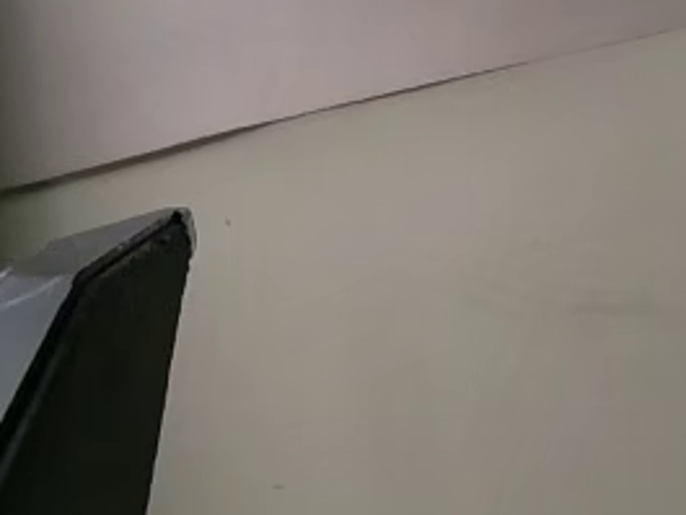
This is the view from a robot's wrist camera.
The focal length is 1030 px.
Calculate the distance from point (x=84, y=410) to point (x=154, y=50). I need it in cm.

Approximately 26.4 centimeters

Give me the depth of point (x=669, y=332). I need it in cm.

Approximately 23.6 centimeters

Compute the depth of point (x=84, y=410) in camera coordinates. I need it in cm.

Approximately 7.8 centimeters

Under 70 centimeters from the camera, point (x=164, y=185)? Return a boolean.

True

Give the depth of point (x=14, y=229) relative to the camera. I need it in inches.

Approximately 11.8 inches

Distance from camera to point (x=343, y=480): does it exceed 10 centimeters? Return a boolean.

True

